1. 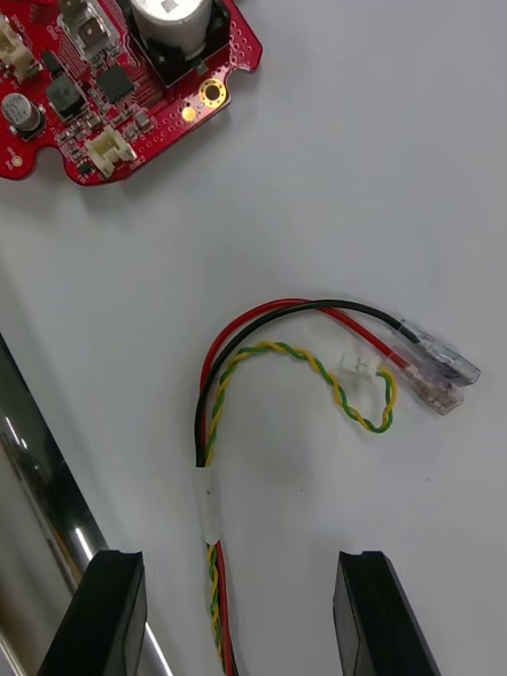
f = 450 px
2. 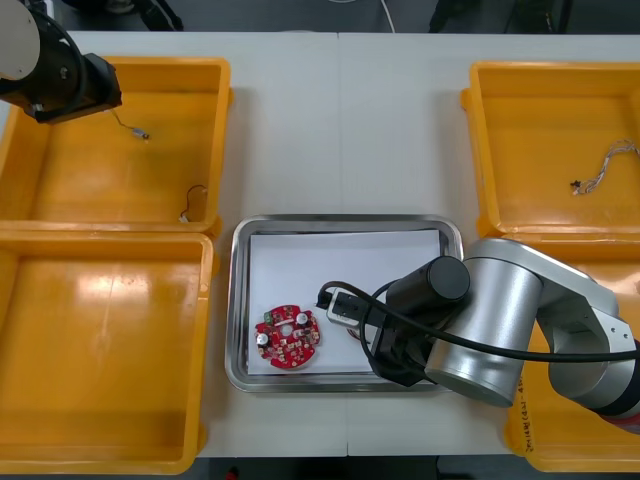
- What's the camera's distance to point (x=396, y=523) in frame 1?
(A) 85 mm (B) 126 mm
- B
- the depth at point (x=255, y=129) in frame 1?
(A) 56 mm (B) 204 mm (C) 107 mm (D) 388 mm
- C
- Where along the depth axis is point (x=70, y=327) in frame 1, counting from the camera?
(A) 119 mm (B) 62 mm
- A
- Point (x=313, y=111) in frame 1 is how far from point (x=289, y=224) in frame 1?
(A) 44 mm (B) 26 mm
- B
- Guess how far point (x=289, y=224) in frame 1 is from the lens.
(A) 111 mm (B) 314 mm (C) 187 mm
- A
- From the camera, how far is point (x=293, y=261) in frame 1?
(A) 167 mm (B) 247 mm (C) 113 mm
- C
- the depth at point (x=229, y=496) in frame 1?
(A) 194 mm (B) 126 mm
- B
